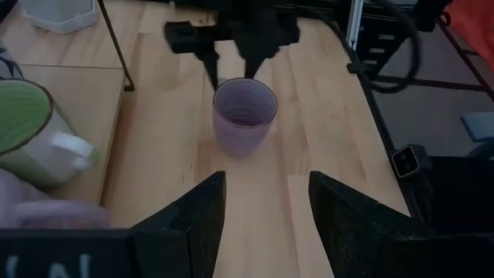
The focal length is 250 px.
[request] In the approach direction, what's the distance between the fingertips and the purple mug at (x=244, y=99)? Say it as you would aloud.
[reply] Twenty-eight centimetres
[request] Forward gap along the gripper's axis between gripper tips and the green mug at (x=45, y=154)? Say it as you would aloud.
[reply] Twelve centimetres
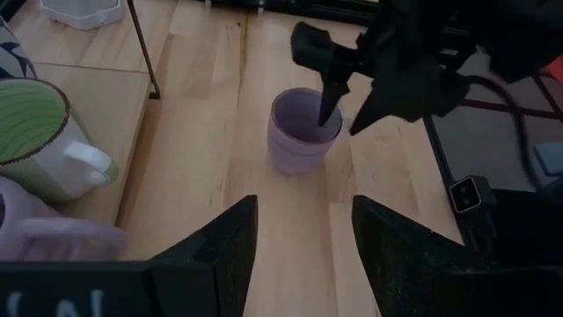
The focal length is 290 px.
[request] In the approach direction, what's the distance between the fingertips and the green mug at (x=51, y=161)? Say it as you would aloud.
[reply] Twelve centimetres
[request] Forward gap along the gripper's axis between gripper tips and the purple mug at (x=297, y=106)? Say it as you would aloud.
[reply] Twenty-eight centimetres
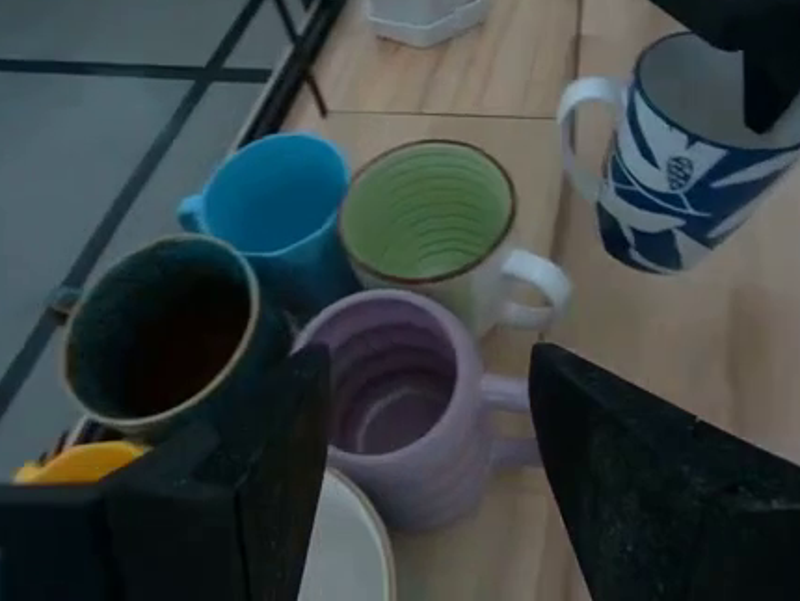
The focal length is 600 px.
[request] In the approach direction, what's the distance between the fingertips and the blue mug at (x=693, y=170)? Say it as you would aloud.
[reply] Seventeen centimetres
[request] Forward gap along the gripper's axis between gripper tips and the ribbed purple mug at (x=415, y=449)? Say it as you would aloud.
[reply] Nine centimetres
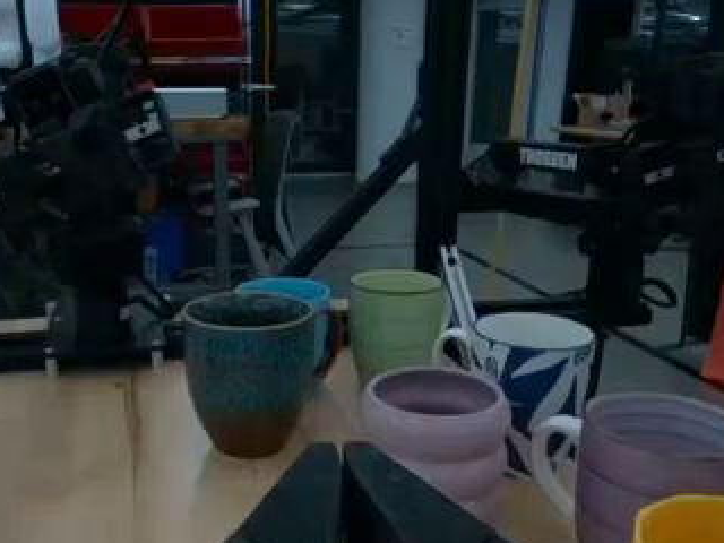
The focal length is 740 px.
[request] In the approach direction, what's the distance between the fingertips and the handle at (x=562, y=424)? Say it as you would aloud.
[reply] Thirty centimetres
